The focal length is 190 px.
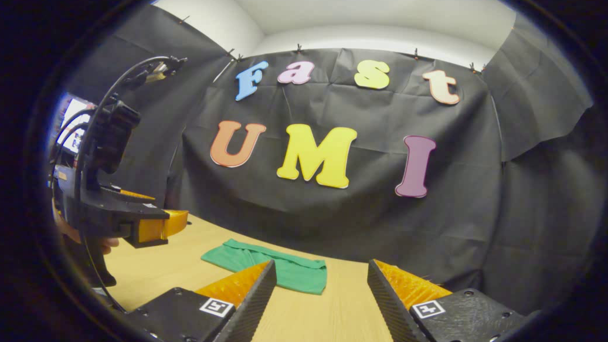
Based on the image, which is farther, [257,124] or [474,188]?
[257,124]

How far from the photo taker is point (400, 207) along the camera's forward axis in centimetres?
71.7

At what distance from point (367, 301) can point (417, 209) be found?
1.636 ft

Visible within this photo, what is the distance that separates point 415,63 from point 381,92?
40.1 centimetres

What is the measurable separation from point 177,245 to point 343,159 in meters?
0.794

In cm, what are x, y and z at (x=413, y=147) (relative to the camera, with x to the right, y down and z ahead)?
(47.6, -12.4, 72.1)

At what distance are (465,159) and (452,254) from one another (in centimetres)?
49.8

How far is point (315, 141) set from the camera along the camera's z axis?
2.915 ft

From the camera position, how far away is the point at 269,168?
3.021 ft

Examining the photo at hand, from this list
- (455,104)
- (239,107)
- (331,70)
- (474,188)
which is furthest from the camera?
(239,107)

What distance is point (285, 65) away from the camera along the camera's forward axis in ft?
3.583

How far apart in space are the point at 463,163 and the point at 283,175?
86.3 cm

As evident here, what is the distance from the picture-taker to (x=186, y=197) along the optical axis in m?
0.980

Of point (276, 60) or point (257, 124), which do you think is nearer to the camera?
point (257, 124)

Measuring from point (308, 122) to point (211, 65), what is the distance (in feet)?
3.559

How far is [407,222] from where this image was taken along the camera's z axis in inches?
27.46

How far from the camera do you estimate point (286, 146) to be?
93.3cm

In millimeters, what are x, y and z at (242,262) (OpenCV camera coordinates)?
(-214, 338, 531)

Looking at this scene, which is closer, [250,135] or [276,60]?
[250,135]

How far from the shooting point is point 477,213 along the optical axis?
0.526 meters

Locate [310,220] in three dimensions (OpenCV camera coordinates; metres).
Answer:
(0.026, 0.253, 0.823)

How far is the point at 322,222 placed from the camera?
0.809 metres

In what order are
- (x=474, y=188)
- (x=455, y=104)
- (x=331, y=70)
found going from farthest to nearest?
1. (x=331, y=70)
2. (x=455, y=104)
3. (x=474, y=188)
